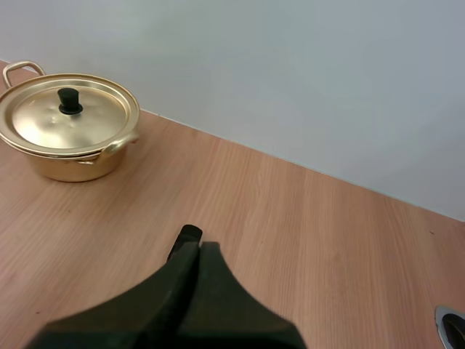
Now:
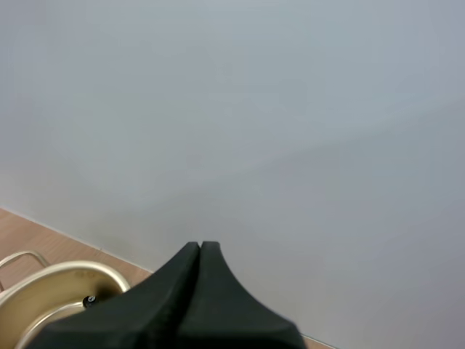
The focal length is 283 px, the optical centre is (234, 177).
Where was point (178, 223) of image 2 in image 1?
[168, 43]
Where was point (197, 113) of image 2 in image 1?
out of view
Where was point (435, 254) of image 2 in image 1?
[364, 46]
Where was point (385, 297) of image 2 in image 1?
[328, 95]
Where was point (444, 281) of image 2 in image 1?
[367, 71]
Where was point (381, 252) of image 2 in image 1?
[329, 50]
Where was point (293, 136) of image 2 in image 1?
out of view
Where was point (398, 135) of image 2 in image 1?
out of view
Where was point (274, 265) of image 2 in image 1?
[248, 76]
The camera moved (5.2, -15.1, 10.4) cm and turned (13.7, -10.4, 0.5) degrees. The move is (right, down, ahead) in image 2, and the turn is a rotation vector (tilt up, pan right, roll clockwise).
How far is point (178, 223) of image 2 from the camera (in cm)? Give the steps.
In image 1: (168, 43)
Lens distortion: small
Corrected for the turn = (168, 43) rotated by (-13.7, 10.4, -0.5) degrees = (223, 121)
Shift in y = 121 − 223 = -102 px
Pixels from centre = 121 − 177 = -56 px
Depth = (focal length × move down − pixels from centre × move ahead) / shift = (283 × (-15.1) − (-56) × 10.4) / (-102) = (-4273.3 − (-582.4)) / (-102) = -3690.9 / (-102) = 36.2 cm
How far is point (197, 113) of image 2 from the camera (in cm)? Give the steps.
In image 1: out of view, so can't triangulate
Estimated depth ≈ 26.0 cm
